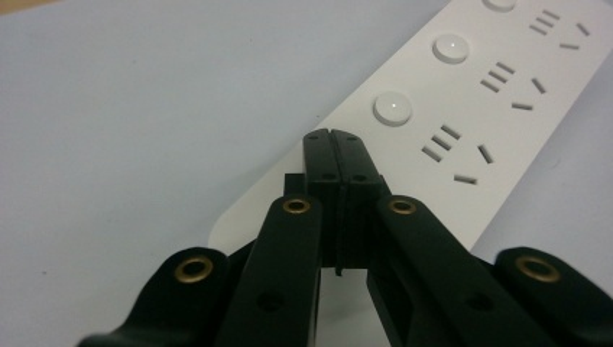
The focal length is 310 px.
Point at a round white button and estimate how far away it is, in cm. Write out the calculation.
Pixel: (392, 107)
Edge pixels: (373, 109), (411, 109)
Apparent size = 411 − 373 = 38 px
Actual size ≈ 1.5 cm
Distance = focal length × actual size ÷ apparent size = 310 × 1.5 ÷ 38 = 12.2 cm
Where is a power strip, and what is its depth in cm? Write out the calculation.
Pixel: (463, 109)
Edge pixels: (415, 36), (549, 135)
Apparent size = √((549 − 415)² + (135 − 36)²) = 167 px
Actual size ≈ 6.7 cm
Distance = focal length × actual size ÷ apparent size = 310 × 6.7 ÷ 167 = 12.4 cm
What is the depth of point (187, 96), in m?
0.17
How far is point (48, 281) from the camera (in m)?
0.13
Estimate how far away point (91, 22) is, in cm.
19.2
